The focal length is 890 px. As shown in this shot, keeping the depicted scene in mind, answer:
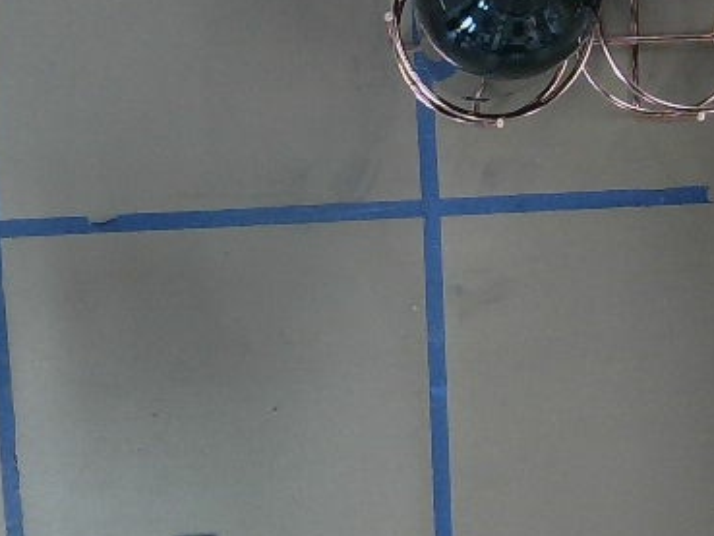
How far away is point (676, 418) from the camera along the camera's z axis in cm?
50.1

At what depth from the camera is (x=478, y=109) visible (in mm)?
477

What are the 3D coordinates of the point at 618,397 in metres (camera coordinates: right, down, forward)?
(0.148, 0.074, 0.502)

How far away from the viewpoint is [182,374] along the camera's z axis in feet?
1.695

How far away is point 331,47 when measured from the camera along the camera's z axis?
48.4 cm

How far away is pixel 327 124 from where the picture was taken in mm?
491

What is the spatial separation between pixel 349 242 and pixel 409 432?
113mm

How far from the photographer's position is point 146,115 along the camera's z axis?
0.496 m

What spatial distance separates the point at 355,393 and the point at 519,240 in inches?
4.99

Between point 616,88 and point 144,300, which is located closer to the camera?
point 616,88

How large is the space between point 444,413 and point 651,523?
0.445 feet

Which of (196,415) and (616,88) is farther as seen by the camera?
(196,415)

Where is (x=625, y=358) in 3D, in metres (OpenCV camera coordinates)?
(0.152, 0.051, 0.498)

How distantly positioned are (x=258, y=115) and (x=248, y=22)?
0.050 meters

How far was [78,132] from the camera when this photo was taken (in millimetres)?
500

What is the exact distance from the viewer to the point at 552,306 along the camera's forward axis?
0.497m

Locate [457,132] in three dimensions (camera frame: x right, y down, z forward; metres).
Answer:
(0.055, -0.075, 0.486)

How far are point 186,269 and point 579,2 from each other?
0.280 meters

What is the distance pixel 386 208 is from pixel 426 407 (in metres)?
0.115

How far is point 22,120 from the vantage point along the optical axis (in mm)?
502
